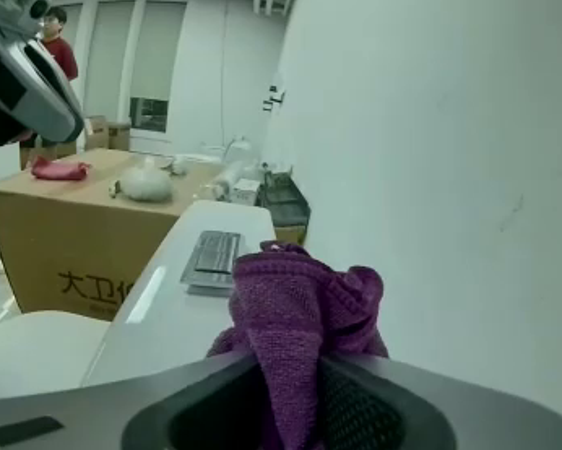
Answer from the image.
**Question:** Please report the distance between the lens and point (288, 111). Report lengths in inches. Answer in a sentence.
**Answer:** The distance between the lens and point (288, 111) is 48.2 in.

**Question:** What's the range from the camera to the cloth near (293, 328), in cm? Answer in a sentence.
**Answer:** The camera sees the cloth near (293, 328) at a depth of 9.1 cm.

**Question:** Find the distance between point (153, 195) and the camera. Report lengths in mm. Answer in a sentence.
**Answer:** Point (153, 195) sits 536 mm from the camera.

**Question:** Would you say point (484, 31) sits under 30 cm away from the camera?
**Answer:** Yep

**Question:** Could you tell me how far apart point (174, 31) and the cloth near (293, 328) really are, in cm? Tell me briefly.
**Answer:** Straight-line distance, point (174, 31) to the cloth near (293, 328): 463.7 cm.

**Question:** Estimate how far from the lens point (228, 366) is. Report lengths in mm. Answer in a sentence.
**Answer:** Point (228, 366) is at a depth of 81 mm.

